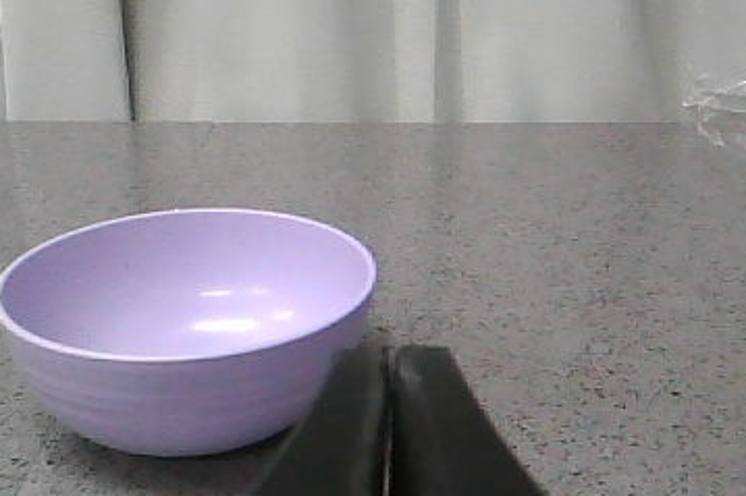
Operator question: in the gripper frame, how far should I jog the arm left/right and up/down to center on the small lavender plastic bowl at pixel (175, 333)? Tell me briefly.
It's 8.5 cm to the left and 14.0 cm down.

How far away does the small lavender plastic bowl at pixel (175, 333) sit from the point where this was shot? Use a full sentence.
The camera sees the small lavender plastic bowl at pixel (175, 333) at a depth of 41.4 cm.

